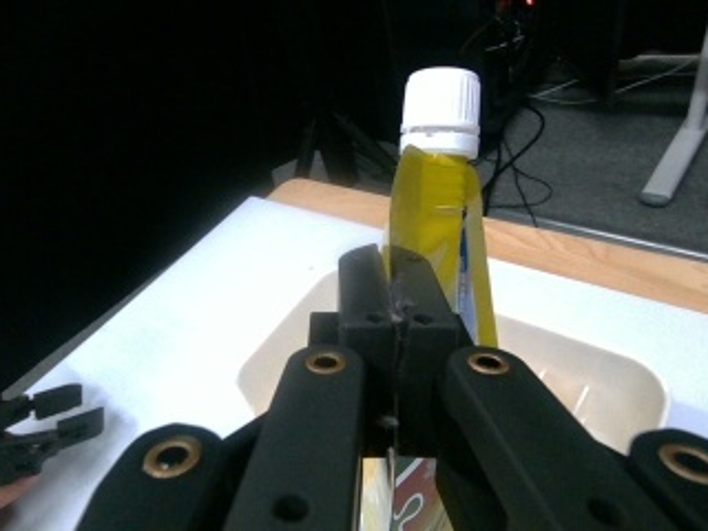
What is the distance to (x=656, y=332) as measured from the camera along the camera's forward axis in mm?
383

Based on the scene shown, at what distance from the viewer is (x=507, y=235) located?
528mm

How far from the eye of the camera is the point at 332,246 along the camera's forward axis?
555 millimetres

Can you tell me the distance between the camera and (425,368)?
81mm

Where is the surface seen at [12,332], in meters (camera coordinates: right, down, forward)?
(-0.695, 0.137, 0.940)

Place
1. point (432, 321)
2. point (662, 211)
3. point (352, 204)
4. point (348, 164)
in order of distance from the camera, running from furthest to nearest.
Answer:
point (348, 164) → point (662, 211) → point (352, 204) → point (432, 321)

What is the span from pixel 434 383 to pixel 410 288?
20 mm

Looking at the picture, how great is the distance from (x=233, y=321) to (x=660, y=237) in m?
1.21

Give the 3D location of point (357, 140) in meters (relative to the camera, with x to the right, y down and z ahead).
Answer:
(0.010, -0.430, 1.656)

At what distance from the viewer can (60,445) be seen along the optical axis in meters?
0.39

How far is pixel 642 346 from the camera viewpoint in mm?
377

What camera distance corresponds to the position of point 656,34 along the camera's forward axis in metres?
1.78

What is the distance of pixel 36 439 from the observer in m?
0.37

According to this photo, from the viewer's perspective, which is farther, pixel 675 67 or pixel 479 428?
pixel 675 67

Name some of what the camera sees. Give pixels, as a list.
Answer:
- smooth white plastic cap [439, 109]

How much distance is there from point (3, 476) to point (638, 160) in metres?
1.71

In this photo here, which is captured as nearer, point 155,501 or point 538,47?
point 155,501

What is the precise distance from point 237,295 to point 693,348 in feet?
1.37
